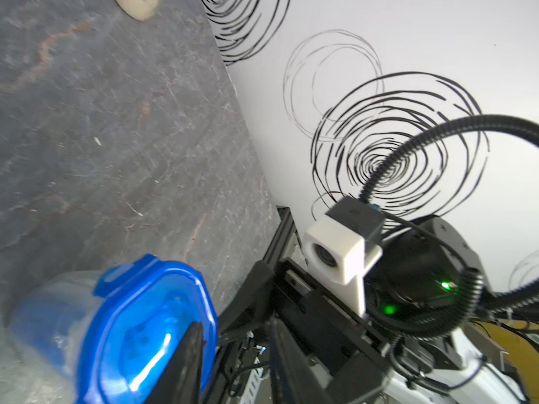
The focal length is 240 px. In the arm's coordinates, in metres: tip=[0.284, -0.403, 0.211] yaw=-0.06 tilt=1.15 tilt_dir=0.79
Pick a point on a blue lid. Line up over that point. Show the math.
Blue lid: pixel (154, 294)
Spot straight below the gripper: (147, 314)
Error right in the picture ≈ 0.003 m
Error up in the picture ≈ 0.008 m
Picture right, in the arm's axes = (cos(yaw), sin(yaw)) = (cos(-0.06), sin(-0.06)) = (0.998, -0.060)
Picture up, in the arm's axes = (-sin(yaw), cos(yaw)) = (0.060, 0.998)
Move = error right × picture right + error up × picture up = 0.003 × (0.998, -0.060) + 0.008 × (0.060, 0.998) = (0.003, 0.008) m
Goal = tip + move = (0.284, -0.403) + (0.003, 0.008) = (0.287, -0.395) m
Distance to move = √(0.003² + 0.008²) = 0.009 m
Lined up already (within 0.02 m)? 0.009 < 0.02, so yes
